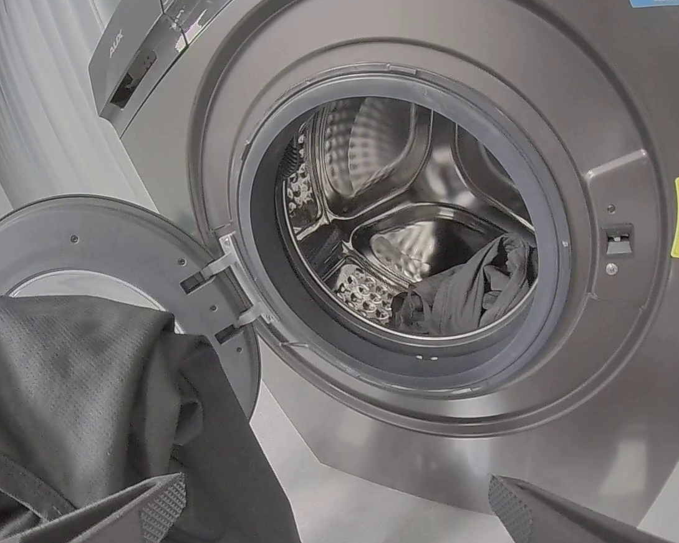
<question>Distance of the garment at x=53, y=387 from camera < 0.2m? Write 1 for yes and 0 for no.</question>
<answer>1</answer>
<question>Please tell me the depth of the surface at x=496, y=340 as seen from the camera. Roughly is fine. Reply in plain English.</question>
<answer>0.32m, roughly.</answer>
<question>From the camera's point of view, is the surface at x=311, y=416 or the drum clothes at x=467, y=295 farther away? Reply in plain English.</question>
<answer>I'd go with the surface at x=311, y=416.</answer>
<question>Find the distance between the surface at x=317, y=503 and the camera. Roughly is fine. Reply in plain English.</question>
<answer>0.55m, roughly.</answer>
